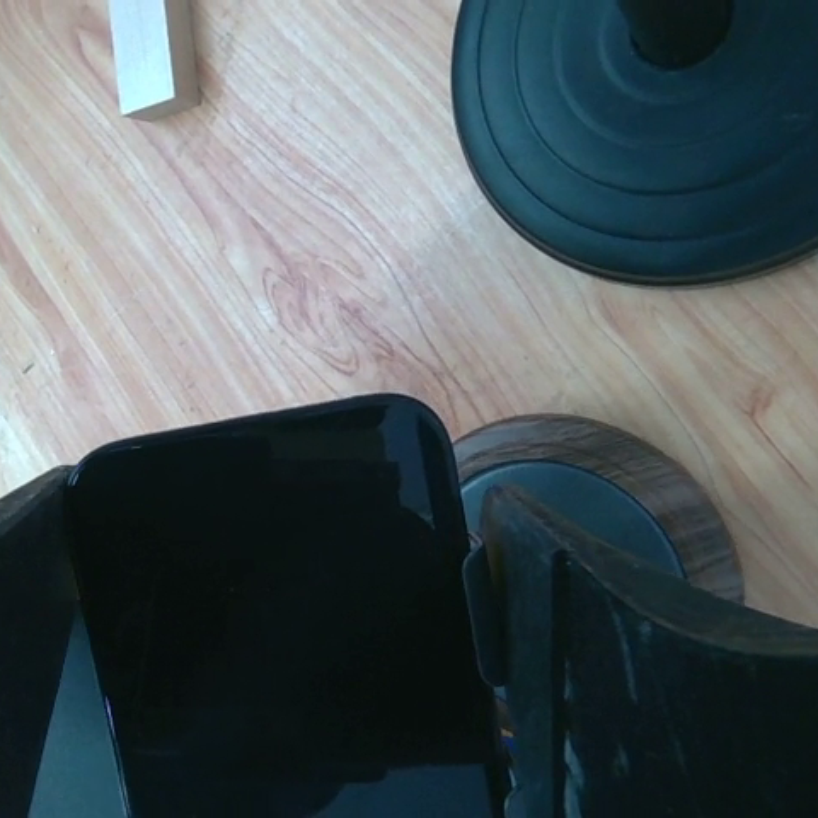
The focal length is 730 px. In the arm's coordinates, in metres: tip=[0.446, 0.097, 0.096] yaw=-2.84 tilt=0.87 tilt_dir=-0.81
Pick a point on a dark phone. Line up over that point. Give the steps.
Dark phone: pixel (270, 529)
Going straight down, the gripper lands at: (285, 493)
Gap right in the picture ≈ 0.008 m, after correcting for the viewing angle (in raw pixels, the point is left of the landing spot)
Gap up in the picture ≈ -0.001 m
Picture right, in the arm's axes = (cos(yaw), sin(yaw)) = (cos(-2.84), sin(-2.84)) = (-0.955, -0.297)
Picture up, in the arm's axes = (-sin(yaw), cos(yaw)) = (0.297, -0.955)
Move = gap right × picture right + gap up × picture up = 0.008 × (-0.955, -0.297) + (-0.001) × (0.297, -0.955) = (-0.008, -0.001) m
Target = tip + move = (0.446, 0.097) + (-0.008, -0.001) = (0.438, 0.096) m
Length of the move = √((-0.008)² + (-0.001)²) = 0.008 m
Lined up before moving (within 0.02 m)? 0.008 < 0.02, so yes
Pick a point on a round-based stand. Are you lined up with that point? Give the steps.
Round-based stand: pixel (691, 132)
Going straight down, the gripper lands at: (285, 493)
Gap right in the picture ≈ 0.068 m
Gap up in the picture ≈ 0.075 m
Picture right, in the arm's axes = (cos(yaw), sin(yaw)) = (cos(-2.84), sin(-2.84)) = (-0.955, -0.297)
Picture up, in the arm's axes = (-sin(yaw), cos(yaw)) = (0.297, -0.955)
Move = gap right × picture right + gap up × picture up = 0.068 × (-0.955, -0.297) + 0.075 × (0.297, -0.955) = (-0.043, -0.092) m
Target = tip + move = (0.446, 0.097) + (-0.043, -0.092) = (0.403, 0.005) m
Length of the move = √((-0.043)² + (-0.092)²) = 0.102 m
Lined up (within 0.02 m)? 0.102 ≥ 0.02, so no
